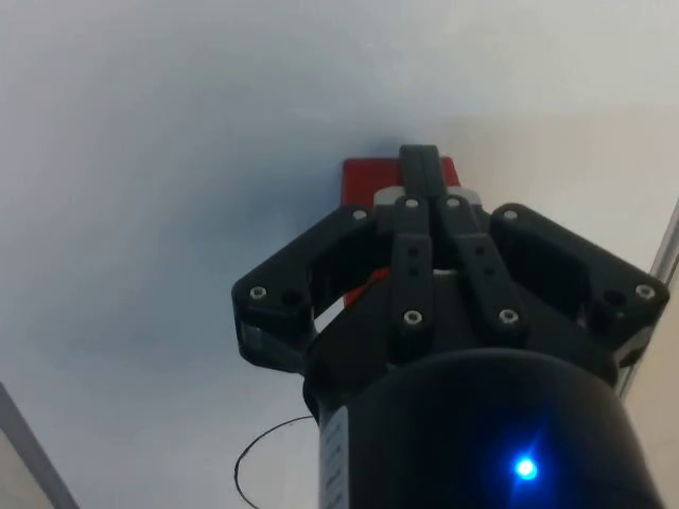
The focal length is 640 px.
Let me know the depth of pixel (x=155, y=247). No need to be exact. 31 cm
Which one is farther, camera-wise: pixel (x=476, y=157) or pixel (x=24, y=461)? pixel (x=24, y=461)
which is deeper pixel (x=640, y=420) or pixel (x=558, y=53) pixel (x=640, y=420)
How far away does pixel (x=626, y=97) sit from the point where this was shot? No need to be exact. 27 cm
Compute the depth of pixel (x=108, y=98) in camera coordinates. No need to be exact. 26 cm
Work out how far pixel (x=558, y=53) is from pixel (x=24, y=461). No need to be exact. 41 cm
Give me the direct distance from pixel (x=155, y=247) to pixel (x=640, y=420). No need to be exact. 34 cm
